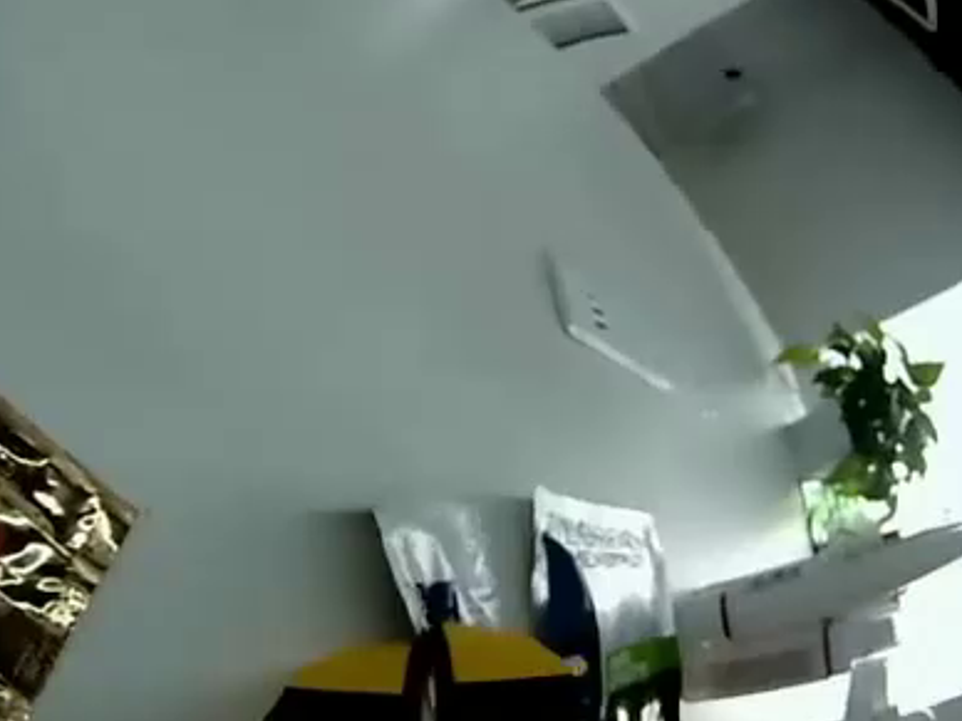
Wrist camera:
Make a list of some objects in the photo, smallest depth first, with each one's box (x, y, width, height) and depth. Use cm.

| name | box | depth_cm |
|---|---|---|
| silver plastic packet | [374, 503, 127, 129] | 13.2 |
| silver plastic packet | [531, 486, 148, 215] | 18.7 |

